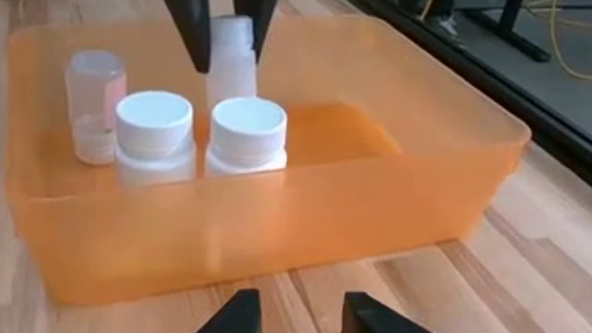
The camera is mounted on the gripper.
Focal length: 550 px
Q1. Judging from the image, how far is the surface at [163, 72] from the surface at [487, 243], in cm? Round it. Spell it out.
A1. twenty-three centimetres

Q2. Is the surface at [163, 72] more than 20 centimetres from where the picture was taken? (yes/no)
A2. yes

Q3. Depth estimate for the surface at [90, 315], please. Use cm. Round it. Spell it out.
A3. twenty-four centimetres

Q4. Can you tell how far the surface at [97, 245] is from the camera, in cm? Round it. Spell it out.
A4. twenty-two centimetres

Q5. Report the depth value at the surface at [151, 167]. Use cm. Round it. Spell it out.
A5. twenty-five centimetres

